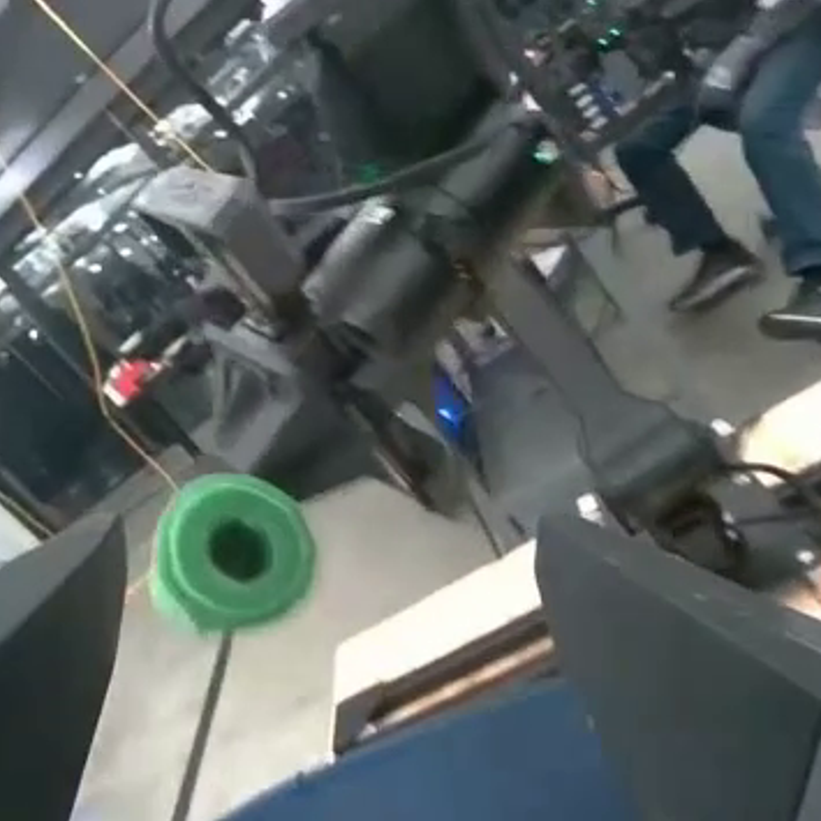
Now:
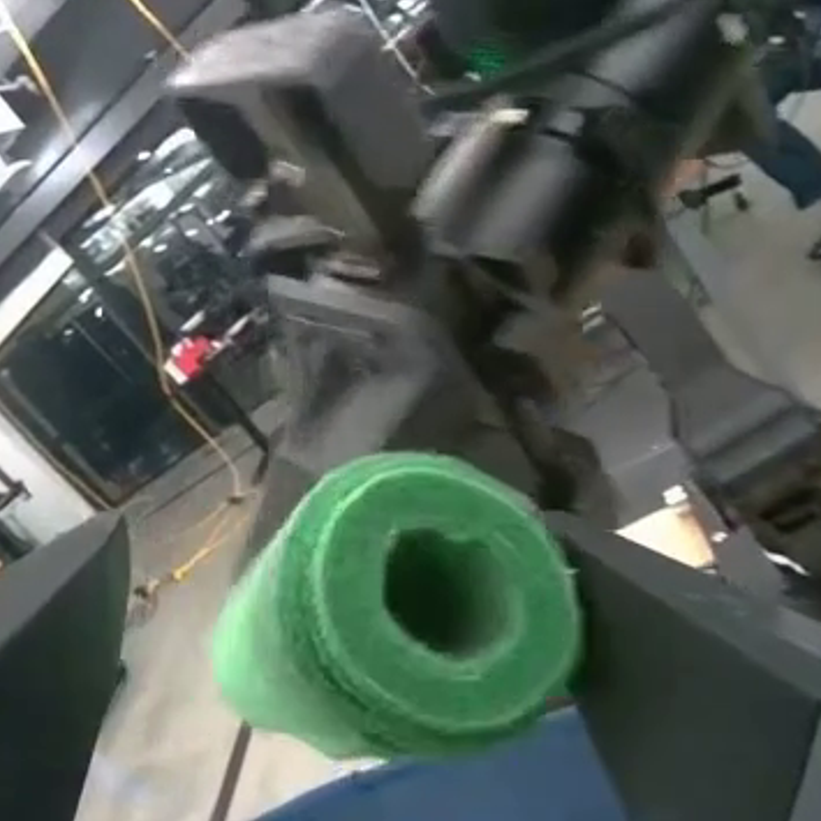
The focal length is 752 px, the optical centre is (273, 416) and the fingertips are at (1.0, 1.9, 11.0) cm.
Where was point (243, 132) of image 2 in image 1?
[180, 237]
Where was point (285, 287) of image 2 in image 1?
[213, 332]
